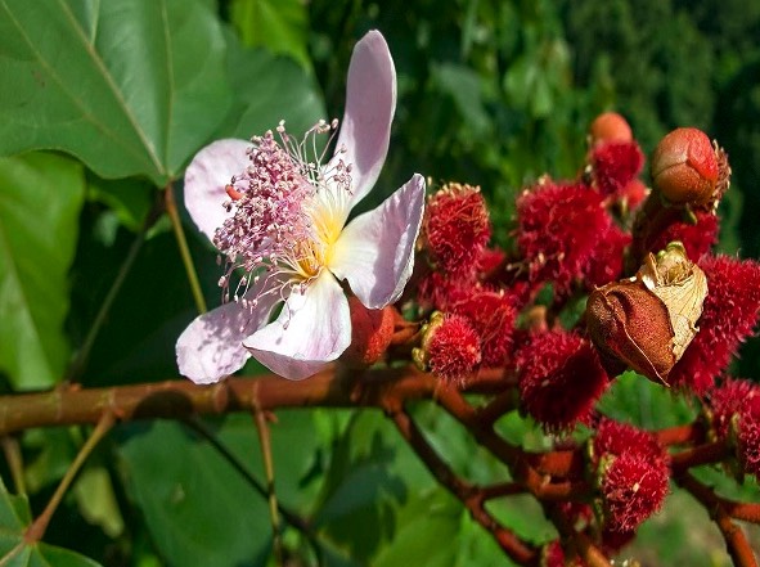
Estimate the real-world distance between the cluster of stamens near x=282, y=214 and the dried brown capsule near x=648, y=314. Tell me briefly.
About 5.3 cm.
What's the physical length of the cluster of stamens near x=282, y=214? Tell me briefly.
About 2.5 cm, I think.
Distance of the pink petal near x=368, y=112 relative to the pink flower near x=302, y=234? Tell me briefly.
Around 1.8 cm, point to point.
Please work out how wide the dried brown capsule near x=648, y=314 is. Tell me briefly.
It measures about 1.4 cm.
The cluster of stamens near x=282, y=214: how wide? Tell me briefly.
Roughly 1.6 cm.
